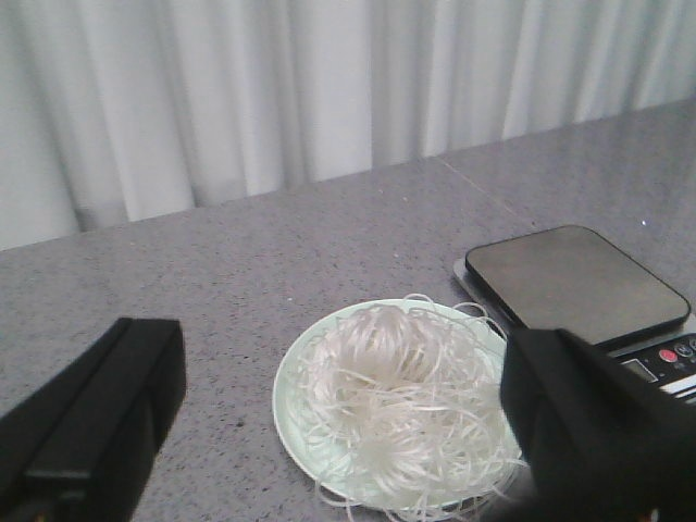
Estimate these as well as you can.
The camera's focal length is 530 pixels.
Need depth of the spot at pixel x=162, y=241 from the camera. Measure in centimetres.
Somewhere near 59.4 centimetres.
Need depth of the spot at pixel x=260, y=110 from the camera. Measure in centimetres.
Somewhere near 63.5 centimetres.
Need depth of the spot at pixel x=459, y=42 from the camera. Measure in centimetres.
Somewhere near 71.9 centimetres.
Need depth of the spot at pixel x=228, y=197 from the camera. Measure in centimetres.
Somewhere near 69.7 centimetres.
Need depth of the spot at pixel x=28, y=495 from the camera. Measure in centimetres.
Somewhere near 6.8 centimetres.
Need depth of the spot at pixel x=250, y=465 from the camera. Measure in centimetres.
Somewhere near 35.7 centimetres.
